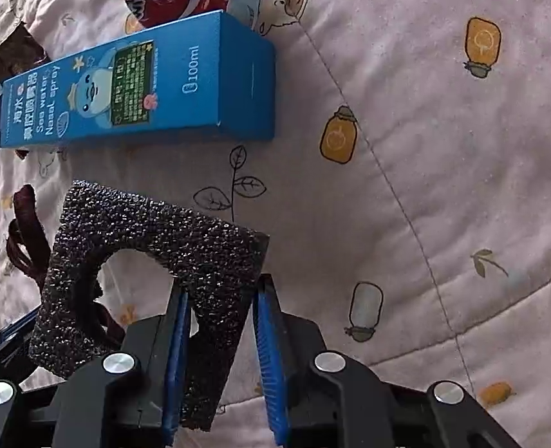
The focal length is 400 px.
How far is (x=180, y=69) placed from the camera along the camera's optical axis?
13.8 cm

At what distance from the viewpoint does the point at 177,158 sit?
0.198 m

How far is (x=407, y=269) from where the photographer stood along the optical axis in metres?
0.154

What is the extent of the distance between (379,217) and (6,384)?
0.456 feet

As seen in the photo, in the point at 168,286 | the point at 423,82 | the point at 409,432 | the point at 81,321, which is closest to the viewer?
the point at 409,432

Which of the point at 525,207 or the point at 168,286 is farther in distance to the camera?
the point at 168,286

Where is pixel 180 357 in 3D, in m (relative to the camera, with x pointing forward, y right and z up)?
(0.087, -0.021, -0.032)

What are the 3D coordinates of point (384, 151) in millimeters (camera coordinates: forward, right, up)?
(151, 44, 28)

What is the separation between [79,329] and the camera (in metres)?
0.114

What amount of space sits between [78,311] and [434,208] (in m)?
0.134

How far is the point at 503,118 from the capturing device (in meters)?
0.127

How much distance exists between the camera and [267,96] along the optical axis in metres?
0.164

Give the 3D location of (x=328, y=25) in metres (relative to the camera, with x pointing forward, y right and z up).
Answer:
(0.152, 0.025, 0.083)

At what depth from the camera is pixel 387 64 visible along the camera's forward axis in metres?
0.144

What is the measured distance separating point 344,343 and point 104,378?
12.1cm

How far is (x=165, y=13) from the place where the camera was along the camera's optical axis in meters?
0.161

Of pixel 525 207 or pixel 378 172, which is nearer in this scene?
pixel 525 207

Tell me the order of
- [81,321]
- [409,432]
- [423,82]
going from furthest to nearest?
1. [423,82]
2. [81,321]
3. [409,432]

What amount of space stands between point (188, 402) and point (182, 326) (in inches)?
1.35

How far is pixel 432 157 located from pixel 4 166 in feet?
1.093

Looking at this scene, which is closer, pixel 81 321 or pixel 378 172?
pixel 81 321

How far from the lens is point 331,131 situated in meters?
0.160

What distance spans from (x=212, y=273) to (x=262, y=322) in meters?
0.020
